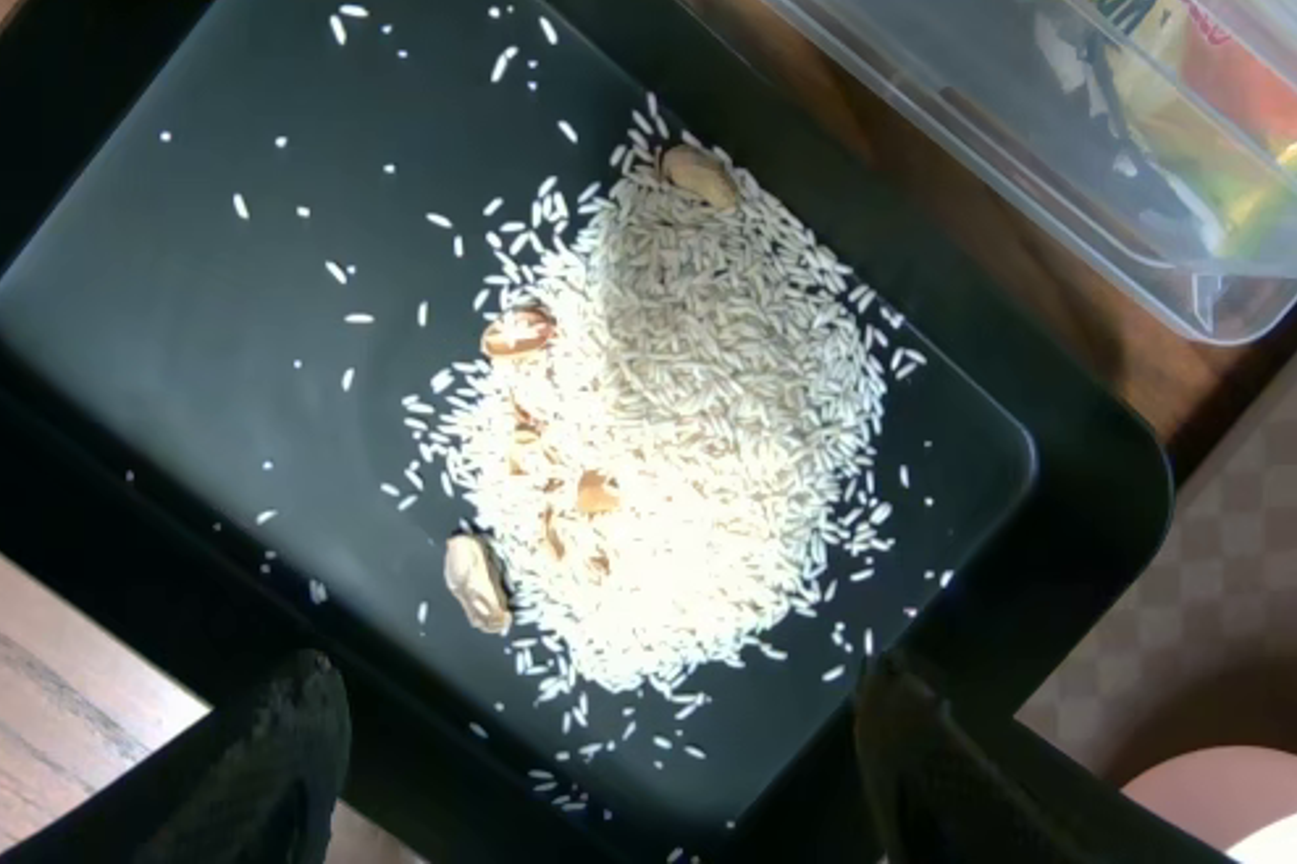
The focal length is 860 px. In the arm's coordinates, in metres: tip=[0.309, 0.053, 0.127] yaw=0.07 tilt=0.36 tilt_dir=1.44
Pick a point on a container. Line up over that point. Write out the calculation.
Container: at (1161, 66)
Going straight down, the gripper lands at: (553, 472)
Error right in the image ≈ 0.120 m
Error up in the image ≈ 0.092 m
Image right, in the arm's axes = (cos(yaw), sin(yaw)) = (cos(0.07), sin(0.07)) = (0.998, 0.070)
Image up, in the arm's axes = (-sin(yaw), cos(yaw)) = (-0.070, 0.998)
Move = error right × image right + error up × image up = 0.120 × (0.998, 0.070) + 0.092 × (-0.070, 0.998) = (0.113, 0.100) m
New position = tip + move = (0.309, 0.053) + (0.113, 0.100) = (0.422, 0.153) m
Distance to move = √(0.113² + 0.100²) = 0.151 m
Already lined up (within 0.02 m)? 0.151 ≥ 0.02, so no
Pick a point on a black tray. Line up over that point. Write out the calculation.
Black tray: at (82, 413)
Going straight down, the gripper lands at: (553, 472)
Error right in the image ≈ -0.123 m
Error up in the image ≈ 0.015 m
Image right, in the arm's axes = (cos(yaw), sin(yaw)) = (cos(0.07), sin(0.07)) = (0.998, 0.070)
Image up, in the arm's axes = (-sin(yaw), cos(yaw)) = (-0.070, 0.998)
Move = error right × image right + error up × image up = -0.123 × (0.998, 0.070) + 0.015 × (-0.070, 0.998) = (-0.124, 0.006) m
New position = tip + move = (0.309, 0.053) + (-0.124, 0.006) = (0.185, 0.059) m
Distance to move = √((-0.124)² + 0.006²) = 0.124 m
Already lined up (within 0.02 m)? 0.124 ≥ 0.02, so no
